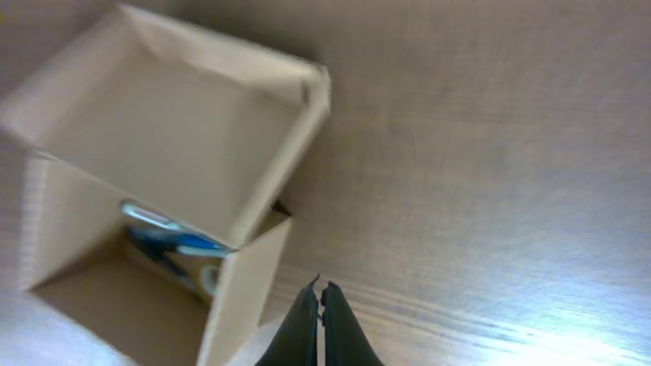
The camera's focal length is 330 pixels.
In the real scene, the spot at pixel (335, 179) and the spot at pixel (566, 169) are separated by 0.17 m, point to point.
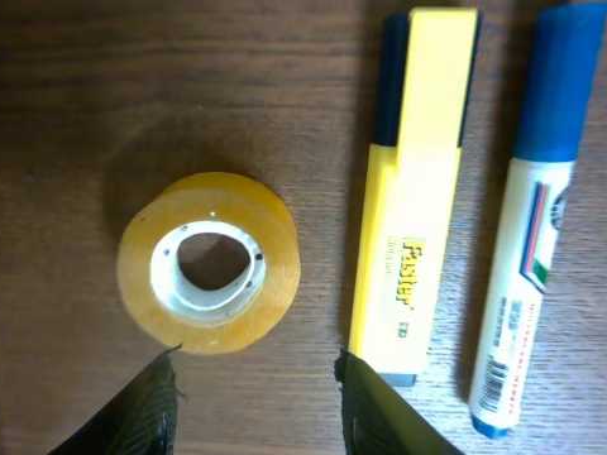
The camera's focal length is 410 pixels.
In the real scene, the spot at pixel (8, 364) and the spot at pixel (355, 321) are separated by 0.14 m, point to point.
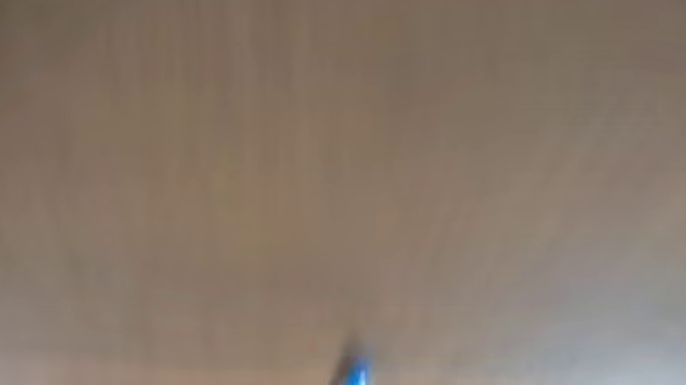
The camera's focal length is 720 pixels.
In the real scene, the spot at pixel (245, 190) and the spot at pixel (396, 194) are separated by 0.06 m, point to point.
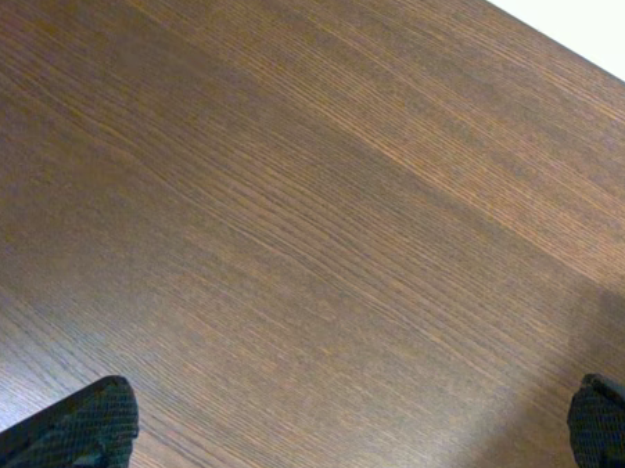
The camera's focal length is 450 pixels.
In the real scene, the spot at pixel (622, 261) and the spot at pixel (318, 121) are separated by 0.26 m, point to point.
